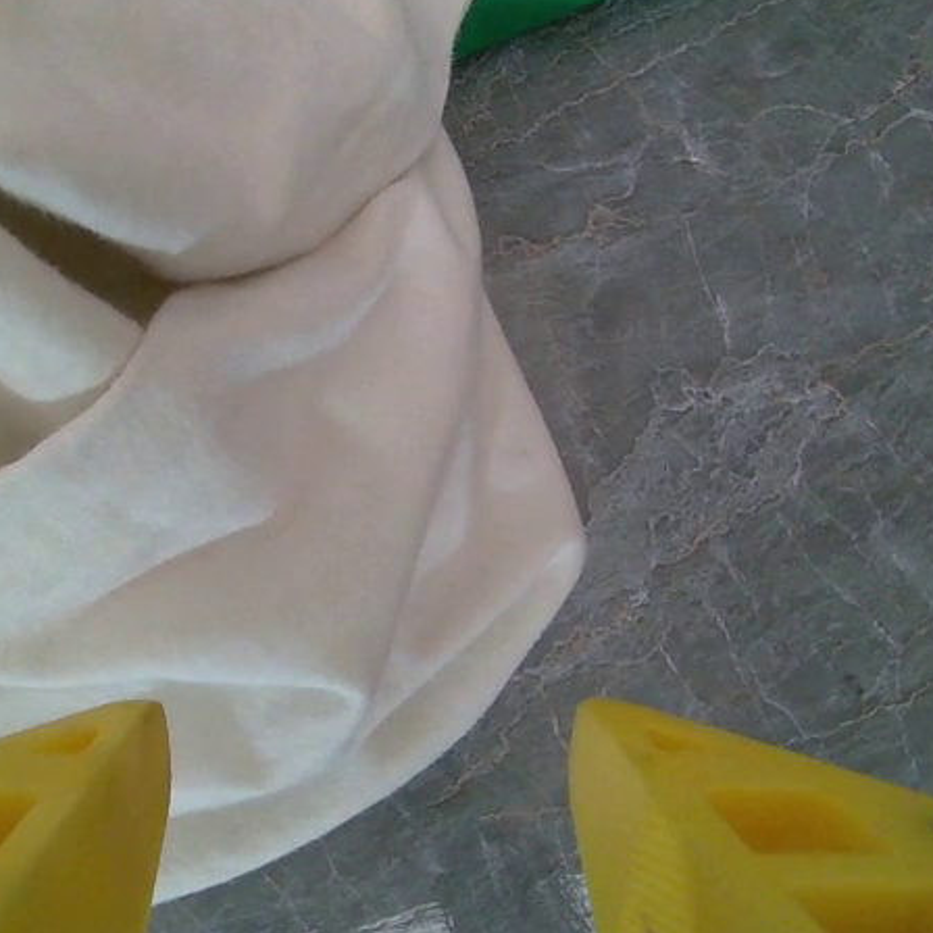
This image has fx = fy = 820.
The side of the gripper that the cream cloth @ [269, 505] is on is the left.
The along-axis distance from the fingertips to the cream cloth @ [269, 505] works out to 0.049 meters.
